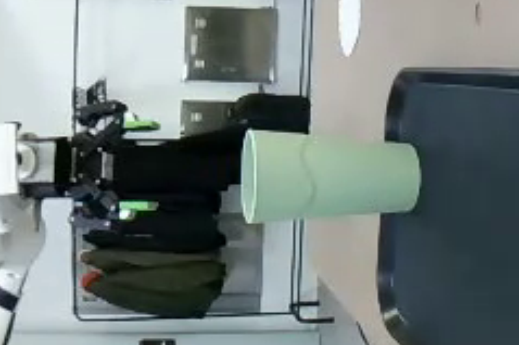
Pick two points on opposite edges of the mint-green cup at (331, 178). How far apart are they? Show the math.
Actual span ≈ 7.1 cm
Edges: (331, 137), (331, 215)
Span in the image = 215 − 137 = 78 px
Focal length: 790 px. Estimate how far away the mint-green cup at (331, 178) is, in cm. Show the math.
Distance from the camera = focal length × actual span ÷ span in the image = 790 × 7.1 ÷ 78 = 71.9 cm
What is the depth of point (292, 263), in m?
4.652
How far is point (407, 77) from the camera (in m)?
0.740
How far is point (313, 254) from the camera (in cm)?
115.6
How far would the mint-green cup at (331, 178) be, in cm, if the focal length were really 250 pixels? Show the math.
Distance from the camera = focal length × actual span ÷ span in the image = 250 × 7.1 ÷ 78 = 22.8 cm
